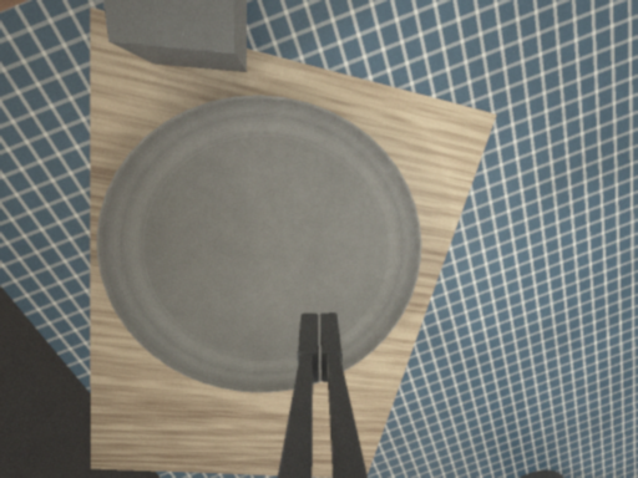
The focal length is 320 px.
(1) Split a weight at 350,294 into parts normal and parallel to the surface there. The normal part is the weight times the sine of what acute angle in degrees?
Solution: 90
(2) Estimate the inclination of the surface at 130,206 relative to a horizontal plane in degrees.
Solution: 25
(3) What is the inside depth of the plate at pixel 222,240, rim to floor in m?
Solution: 0.015
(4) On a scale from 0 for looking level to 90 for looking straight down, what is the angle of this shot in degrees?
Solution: 70
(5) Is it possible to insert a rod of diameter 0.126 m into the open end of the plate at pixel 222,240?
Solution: yes
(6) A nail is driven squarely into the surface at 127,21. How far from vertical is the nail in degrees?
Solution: 0
